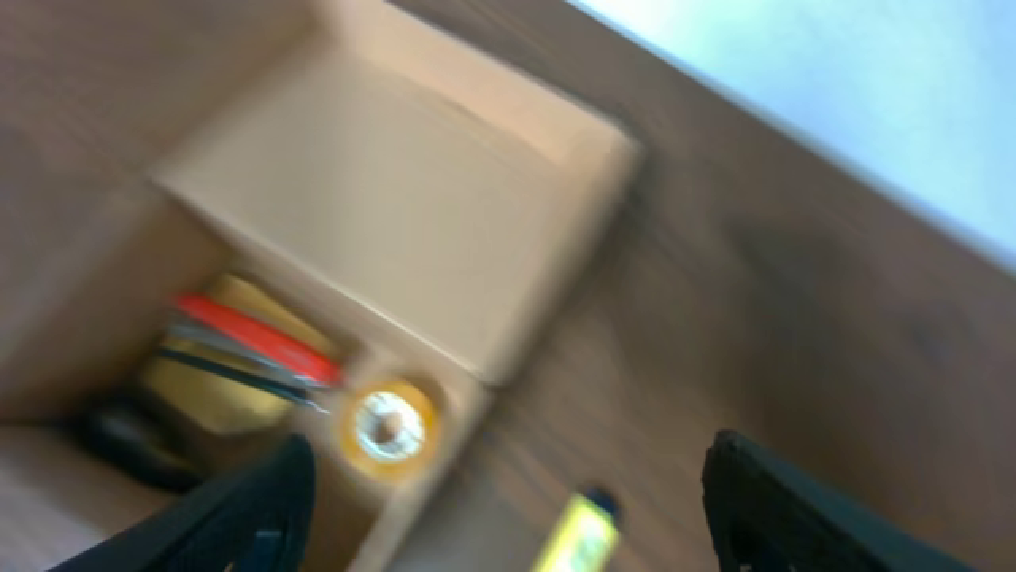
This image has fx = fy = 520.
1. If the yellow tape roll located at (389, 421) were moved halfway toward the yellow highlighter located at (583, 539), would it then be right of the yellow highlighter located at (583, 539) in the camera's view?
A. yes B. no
B. no
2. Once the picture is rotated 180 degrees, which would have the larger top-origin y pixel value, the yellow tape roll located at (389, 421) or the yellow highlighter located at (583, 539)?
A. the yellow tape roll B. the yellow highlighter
A. the yellow tape roll
